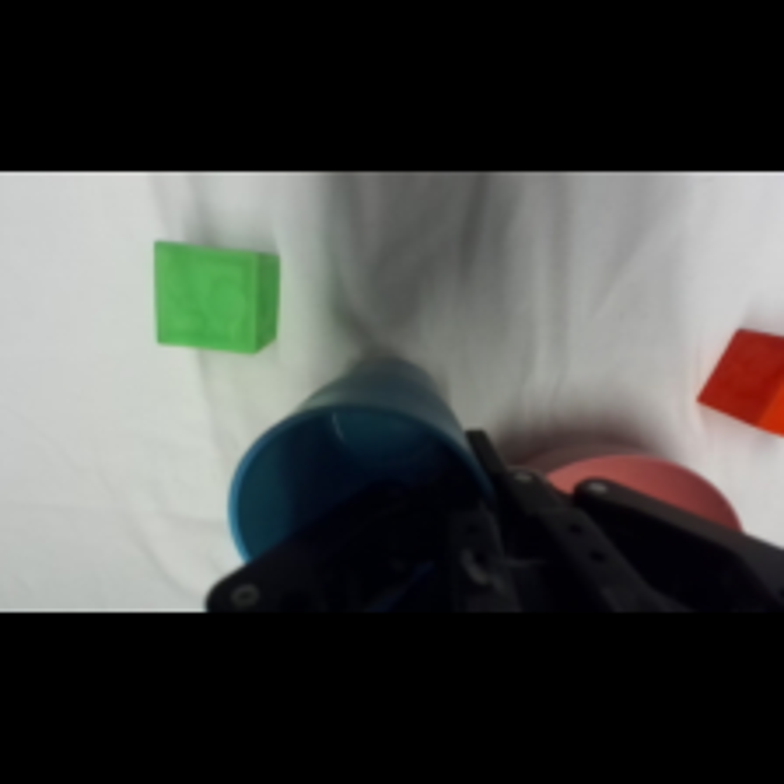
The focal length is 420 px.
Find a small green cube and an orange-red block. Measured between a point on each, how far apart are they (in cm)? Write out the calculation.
Small green cube: at (208, 299), depth ~ 23.6 cm
Orange-red block: at (747, 386), depth ~ 26.9 cm
Gap across the image ~ 33.2 cm
Depth gap = 26.9 - 23.6 = 3.3 cm
Distance = sqrt(gap across the image**2 + depth gap**2) = sqrt(33.2**2 + 3.3**2) = 33.4 cm
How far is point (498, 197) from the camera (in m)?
0.269
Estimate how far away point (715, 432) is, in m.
0.311
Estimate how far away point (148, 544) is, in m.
0.335
